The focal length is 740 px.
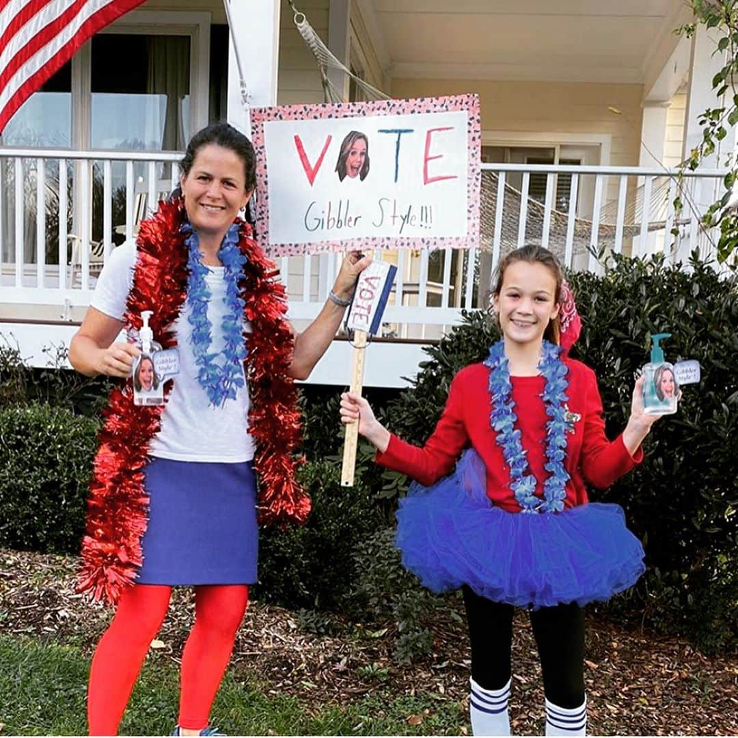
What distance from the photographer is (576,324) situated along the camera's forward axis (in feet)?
7.06

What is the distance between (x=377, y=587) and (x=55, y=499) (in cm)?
185

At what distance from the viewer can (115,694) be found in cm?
183

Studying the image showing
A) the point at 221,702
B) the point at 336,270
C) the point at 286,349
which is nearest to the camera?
the point at 286,349

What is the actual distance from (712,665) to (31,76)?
385 cm

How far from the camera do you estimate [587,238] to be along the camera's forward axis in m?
5.84

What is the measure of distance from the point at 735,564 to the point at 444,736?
146 centimetres

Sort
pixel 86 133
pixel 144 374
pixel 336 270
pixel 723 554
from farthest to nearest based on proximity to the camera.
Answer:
pixel 86 133
pixel 336 270
pixel 723 554
pixel 144 374

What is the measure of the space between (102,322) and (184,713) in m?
1.07

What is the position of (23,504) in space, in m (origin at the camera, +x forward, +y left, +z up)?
(3.86, 1.81, -0.71)

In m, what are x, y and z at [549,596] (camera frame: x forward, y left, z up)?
(1.84, -0.45, -0.57)

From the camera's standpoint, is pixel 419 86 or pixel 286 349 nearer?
pixel 286 349

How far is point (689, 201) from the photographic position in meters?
4.21

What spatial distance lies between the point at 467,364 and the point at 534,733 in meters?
1.48

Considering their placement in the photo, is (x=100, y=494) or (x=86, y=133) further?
(x=86, y=133)

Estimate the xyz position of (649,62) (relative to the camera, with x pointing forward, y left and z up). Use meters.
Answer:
(7.61, -2.89, 3.16)

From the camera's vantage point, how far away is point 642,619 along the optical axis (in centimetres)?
343

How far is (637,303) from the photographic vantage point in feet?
9.91

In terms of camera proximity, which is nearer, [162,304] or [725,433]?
[162,304]

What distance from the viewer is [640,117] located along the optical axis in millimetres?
8234

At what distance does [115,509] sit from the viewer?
6.13ft

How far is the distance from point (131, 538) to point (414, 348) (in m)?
3.11

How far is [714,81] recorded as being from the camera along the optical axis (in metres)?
3.13
